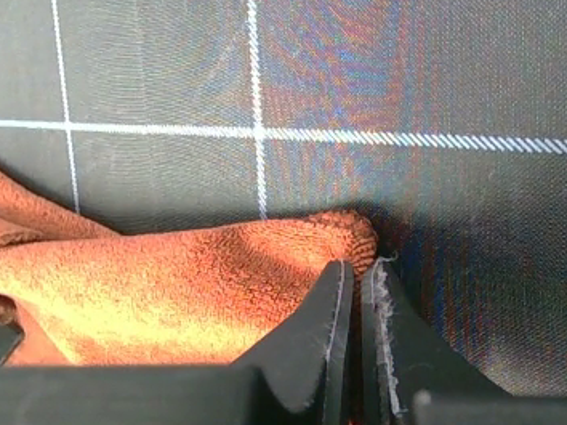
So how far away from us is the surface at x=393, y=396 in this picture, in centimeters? 7.7 cm
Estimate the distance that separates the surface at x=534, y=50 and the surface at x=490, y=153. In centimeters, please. 2.3 cm
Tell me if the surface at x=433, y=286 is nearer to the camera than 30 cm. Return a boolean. true
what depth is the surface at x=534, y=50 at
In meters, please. 0.119 m
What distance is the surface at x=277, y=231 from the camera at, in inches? 6.7 in
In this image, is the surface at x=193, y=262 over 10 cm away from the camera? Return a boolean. true
